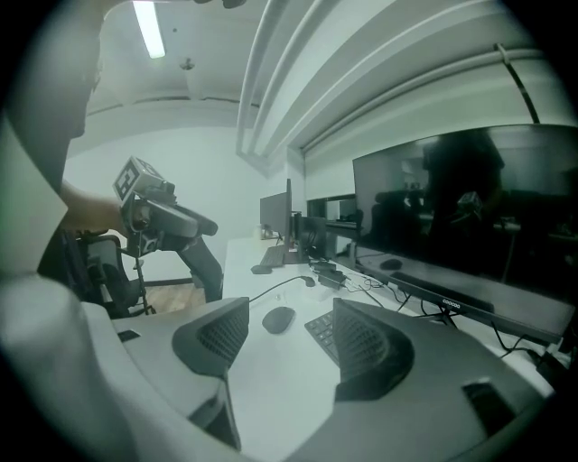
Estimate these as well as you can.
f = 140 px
**Does the surface at 318,233 lie beyond 1000 millimetres of the camera? Yes or no?**
No.

**Where along the depth axis is the surface at 275,125, counting from the camera?**
1358 millimetres.

**Distance from camera: which is greater, the surface at 256,213 or the surface at 238,317?**
The surface at 256,213.

**I want to know how far the surface at 213,227 is from the surface at 316,125.**
1256 millimetres.

**Which is the more distant of the surface at 316,125 and the surface at 213,227?**
The surface at 316,125.

**How far apart are the surface at 318,233 and the surface at 275,125 in real space, point to point?**
1395 millimetres.

